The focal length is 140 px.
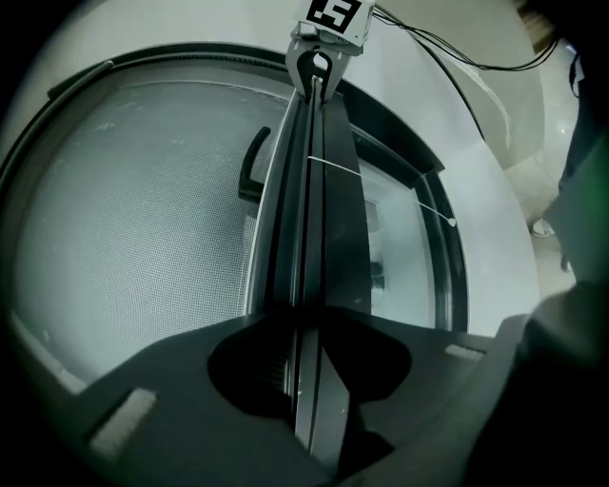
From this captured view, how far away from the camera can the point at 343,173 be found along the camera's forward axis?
0.151 m

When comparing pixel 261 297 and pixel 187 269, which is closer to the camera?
pixel 261 297

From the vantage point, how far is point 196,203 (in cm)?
16.2

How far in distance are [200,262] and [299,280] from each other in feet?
0.427

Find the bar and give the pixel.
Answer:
[308, 190]

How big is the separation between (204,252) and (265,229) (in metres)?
0.103

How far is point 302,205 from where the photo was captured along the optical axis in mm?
127

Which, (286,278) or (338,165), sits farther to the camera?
(338,165)

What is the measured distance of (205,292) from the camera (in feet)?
0.483

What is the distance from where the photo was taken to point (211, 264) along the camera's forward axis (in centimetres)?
15.5

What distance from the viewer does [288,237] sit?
118 mm

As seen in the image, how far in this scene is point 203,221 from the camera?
160 millimetres

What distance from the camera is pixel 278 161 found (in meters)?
0.132

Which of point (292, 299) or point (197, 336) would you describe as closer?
point (197, 336)

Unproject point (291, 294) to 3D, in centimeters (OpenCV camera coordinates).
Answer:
(-1.1, 4.3, 10.9)

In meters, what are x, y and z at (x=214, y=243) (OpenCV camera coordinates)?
(-0.112, 0.005, 0.159)

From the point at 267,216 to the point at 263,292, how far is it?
62mm

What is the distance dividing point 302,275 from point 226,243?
11.0 cm
